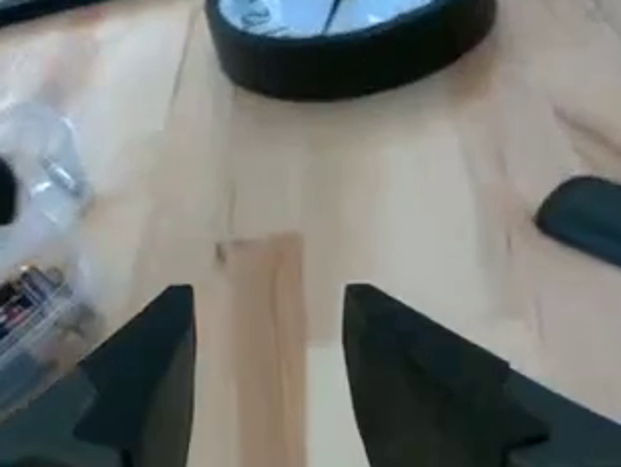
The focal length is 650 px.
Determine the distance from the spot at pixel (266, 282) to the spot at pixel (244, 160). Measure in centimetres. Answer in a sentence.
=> The vector from the spot at pixel (266, 282) to the spot at pixel (244, 160) has a length of 9.8 cm.
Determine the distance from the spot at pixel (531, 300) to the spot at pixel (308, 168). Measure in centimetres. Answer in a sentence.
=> The vector from the spot at pixel (531, 300) to the spot at pixel (308, 168) has a length of 14.0 cm.
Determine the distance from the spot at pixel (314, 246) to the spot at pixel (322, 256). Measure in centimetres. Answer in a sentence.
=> The vector from the spot at pixel (314, 246) to the spot at pixel (322, 256) has a length of 0.8 cm.
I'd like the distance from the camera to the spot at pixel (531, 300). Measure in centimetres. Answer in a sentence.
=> From the viewpoint of this photo, the spot at pixel (531, 300) is 28.6 cm away.
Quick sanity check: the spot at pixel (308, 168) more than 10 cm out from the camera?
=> yes
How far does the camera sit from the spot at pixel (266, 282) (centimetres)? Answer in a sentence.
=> Looking through the camera, the spot at pixel (266, 282) is about 31.7 cm away.
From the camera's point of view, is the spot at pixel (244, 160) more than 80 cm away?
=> no
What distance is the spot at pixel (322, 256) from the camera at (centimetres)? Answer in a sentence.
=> The camera sees the spot at pixel (322, 256) at a depth of 32.3 cm.
